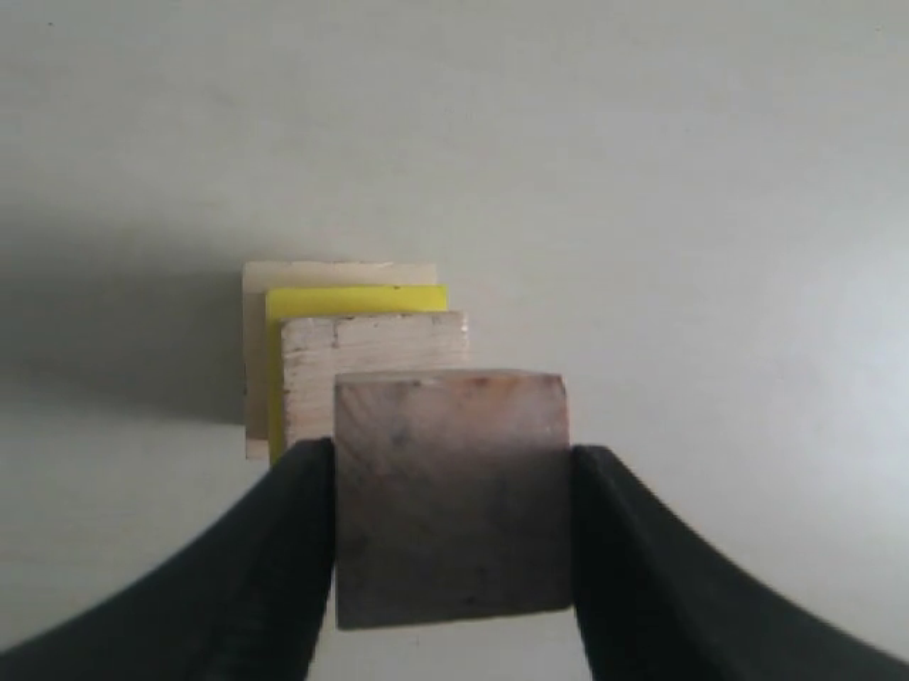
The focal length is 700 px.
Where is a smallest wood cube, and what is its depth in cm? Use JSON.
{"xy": [452, 481], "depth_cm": 10.0}
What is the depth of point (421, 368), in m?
0.184
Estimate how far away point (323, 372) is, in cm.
17.7
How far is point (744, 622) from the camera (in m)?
0.069
